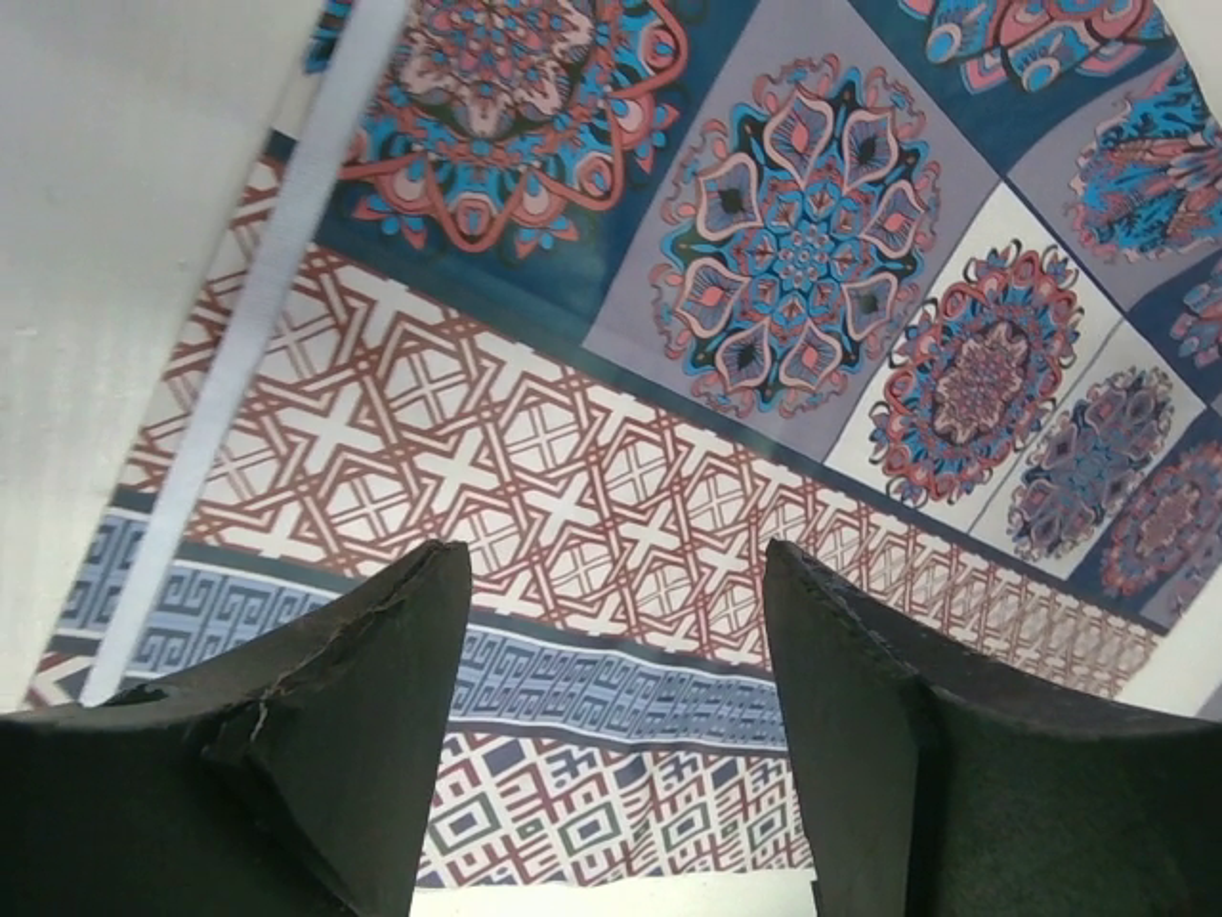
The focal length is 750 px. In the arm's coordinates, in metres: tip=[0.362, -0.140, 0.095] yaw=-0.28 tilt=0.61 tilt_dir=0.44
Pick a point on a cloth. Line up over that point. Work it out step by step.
Cloth: at (676, 285)
Going straight down, the gripper lands at: (486, 415)
Offset right in the image ≈ 0.058 m
Offset up in the image ≈ 0.030 m
Image right, in the arm's axes = (cos(yaw), sin(yaw)) = (cos(-0.28), sin(-0.28)) = (0.961, -0.276)
Image up, in the arm's axes = (-sin(yaw), cos(yaw)) = (0.276, 0.961)
Move = offset right × image right + offset up × image up = 0.058 × (0.961, -0.276) + 0.030 × (0.276, 0.961) = (0.064, 0.013) m
New position = tip + move = (0.362, -0.140) + (0.064, 0.013) = (0.426, -0.127) m
Distance to move = √(0.064² + 0.013²) = 0.065 m
Lined up already (within 0.02 m)? 0.065 ≥ 0.02, so no
